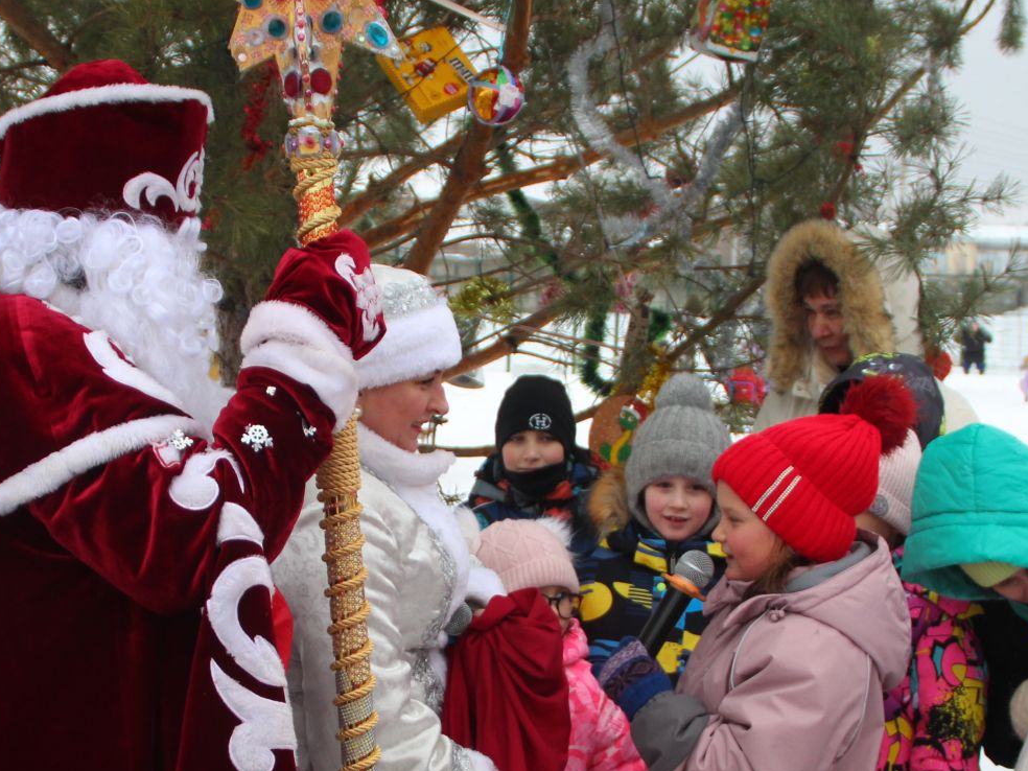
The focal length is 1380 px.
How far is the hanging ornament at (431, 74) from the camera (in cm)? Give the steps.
Edges: (410, 36), (457, 108)
Actual size ≈ 16.3 cm
Size in the image = √((457 - 410)² + (108 - 36)²) = 86 px
Distance = focal length · actual size / size in the image = 1380 · 16.3 / 86 = 261.6 cm
